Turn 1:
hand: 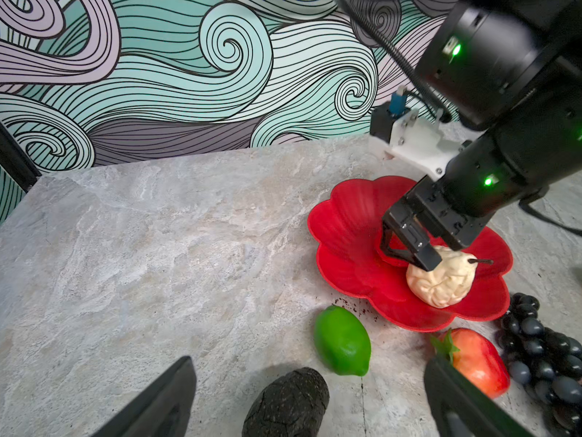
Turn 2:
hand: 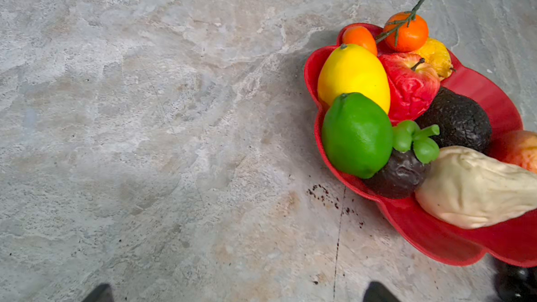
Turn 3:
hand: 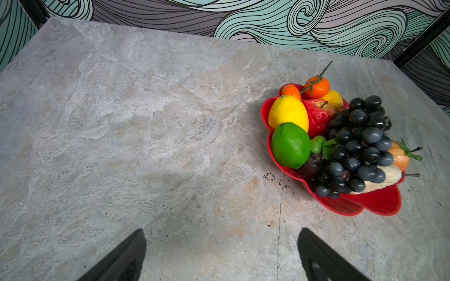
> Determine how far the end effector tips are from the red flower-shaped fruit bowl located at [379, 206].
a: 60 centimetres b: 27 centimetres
b
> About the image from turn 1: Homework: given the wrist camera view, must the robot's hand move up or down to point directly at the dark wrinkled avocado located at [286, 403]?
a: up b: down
b
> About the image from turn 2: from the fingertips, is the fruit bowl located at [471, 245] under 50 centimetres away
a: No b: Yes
b
